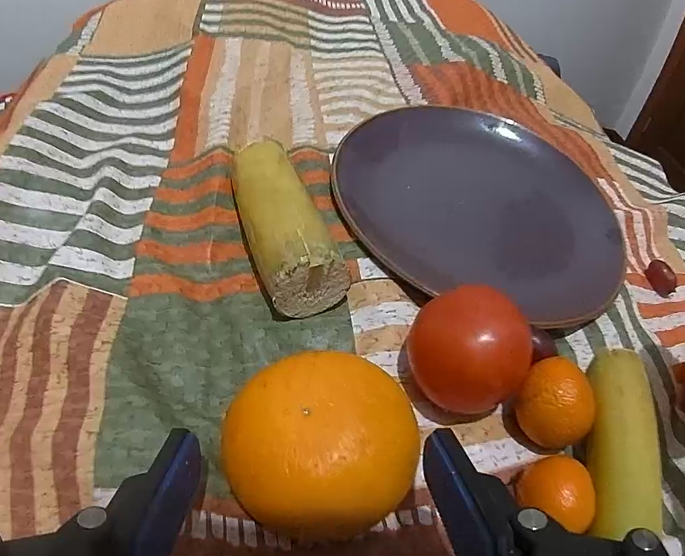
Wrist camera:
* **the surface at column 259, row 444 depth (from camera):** 107 mm
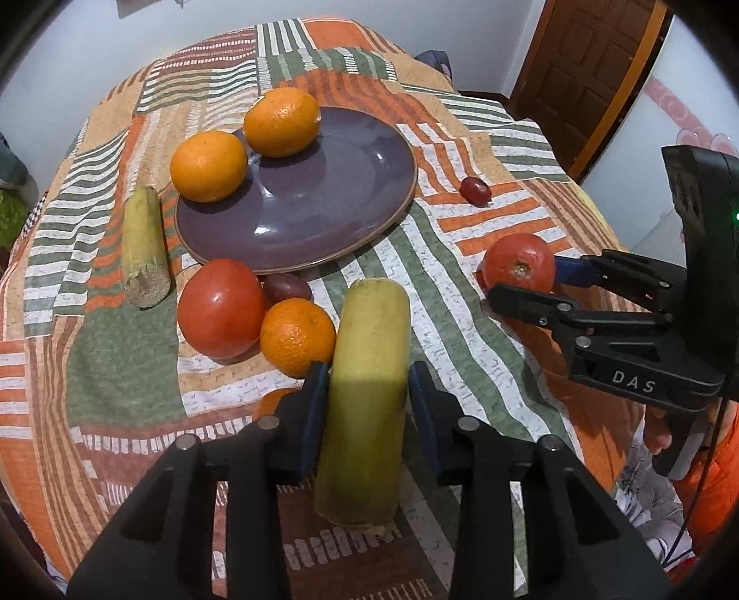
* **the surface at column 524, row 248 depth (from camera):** 142 mm
